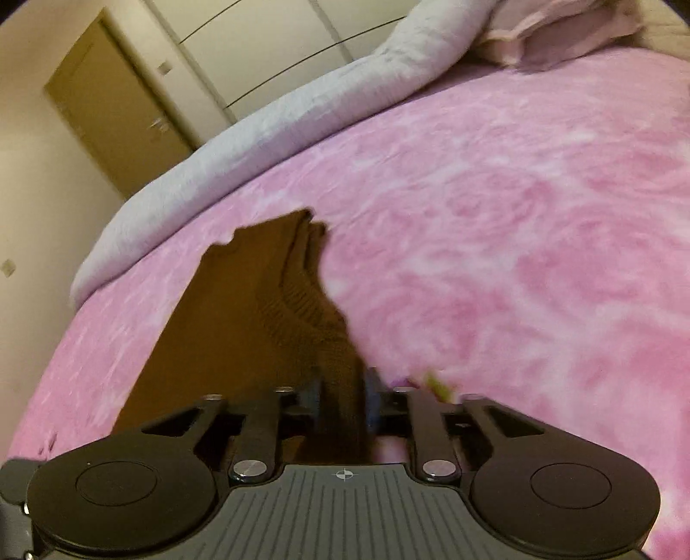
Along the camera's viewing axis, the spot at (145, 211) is 781mm out.
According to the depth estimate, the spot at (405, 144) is 421mm from the camera.
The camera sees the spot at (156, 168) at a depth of 2019mm.
